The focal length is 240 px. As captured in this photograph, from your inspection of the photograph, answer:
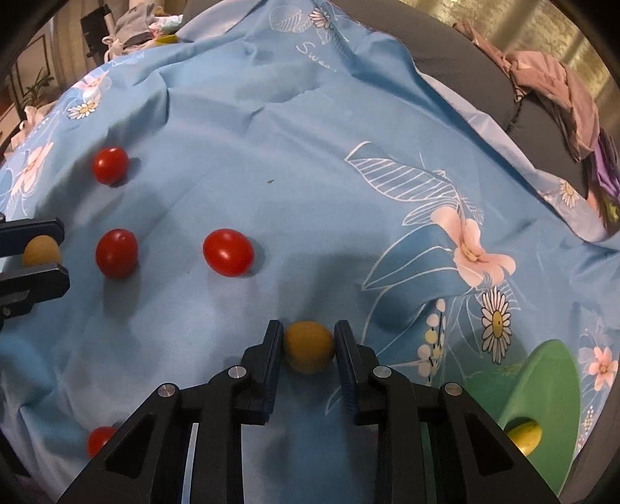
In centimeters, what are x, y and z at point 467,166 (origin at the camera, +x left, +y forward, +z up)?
(-21.4, 24.9, 13.4)

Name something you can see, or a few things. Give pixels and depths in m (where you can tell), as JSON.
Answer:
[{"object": "green bowl", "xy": [550, 372]}, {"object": "yellow fruit", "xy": [522, 436]}, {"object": "cloth", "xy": [310, 154], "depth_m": 0.170}]

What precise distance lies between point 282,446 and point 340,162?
19.0 centimetres

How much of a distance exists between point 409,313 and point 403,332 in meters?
0.011

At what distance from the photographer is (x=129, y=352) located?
0.101m

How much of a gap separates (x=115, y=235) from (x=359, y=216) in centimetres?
16.1

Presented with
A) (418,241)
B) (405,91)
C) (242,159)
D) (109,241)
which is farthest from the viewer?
(405,91)

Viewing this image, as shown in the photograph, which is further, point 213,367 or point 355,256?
point 355,256

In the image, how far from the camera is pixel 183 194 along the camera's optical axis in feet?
0.489

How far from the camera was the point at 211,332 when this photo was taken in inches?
4.67

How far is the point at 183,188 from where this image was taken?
0.151 m

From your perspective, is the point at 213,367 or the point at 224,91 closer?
the point at 213,367

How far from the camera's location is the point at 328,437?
10.0 centimetres

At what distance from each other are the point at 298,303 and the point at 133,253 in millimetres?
103

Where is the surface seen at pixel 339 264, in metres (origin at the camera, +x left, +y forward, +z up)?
(-0.019, 0.151, 0.001)

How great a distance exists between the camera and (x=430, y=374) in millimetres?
100

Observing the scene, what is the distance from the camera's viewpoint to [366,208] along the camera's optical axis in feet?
0.552

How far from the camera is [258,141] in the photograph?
17.2 centimetres
